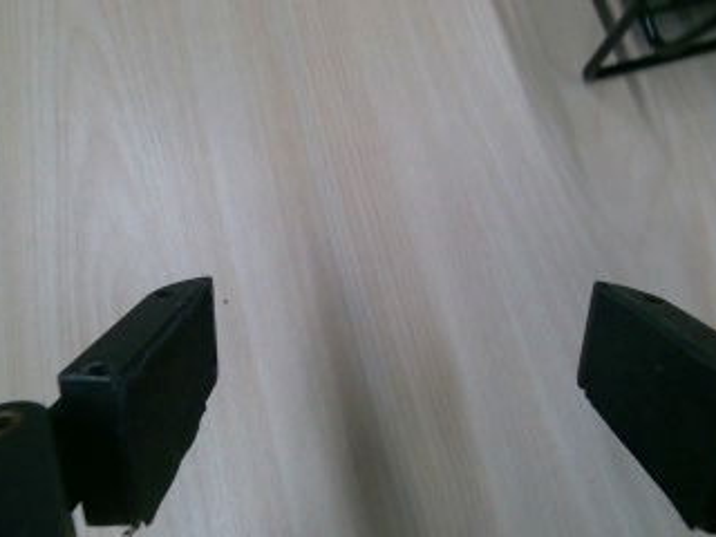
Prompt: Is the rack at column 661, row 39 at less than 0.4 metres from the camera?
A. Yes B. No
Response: A

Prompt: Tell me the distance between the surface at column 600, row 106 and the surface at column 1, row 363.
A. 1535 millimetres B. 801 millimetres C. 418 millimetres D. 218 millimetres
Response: D

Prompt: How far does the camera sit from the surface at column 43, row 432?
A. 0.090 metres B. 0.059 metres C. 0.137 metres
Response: B

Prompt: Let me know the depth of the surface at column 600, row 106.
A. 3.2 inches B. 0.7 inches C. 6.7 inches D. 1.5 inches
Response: C

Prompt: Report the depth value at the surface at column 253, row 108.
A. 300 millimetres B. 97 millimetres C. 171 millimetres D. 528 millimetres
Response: C

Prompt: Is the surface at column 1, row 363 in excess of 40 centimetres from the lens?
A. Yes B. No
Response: B

